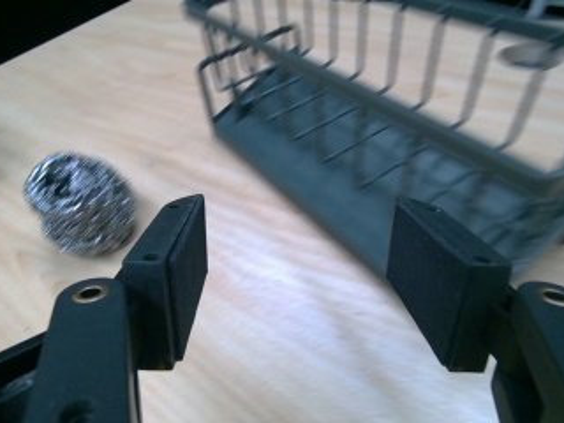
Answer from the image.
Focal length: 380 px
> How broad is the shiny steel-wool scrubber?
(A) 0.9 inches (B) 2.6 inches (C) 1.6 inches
B
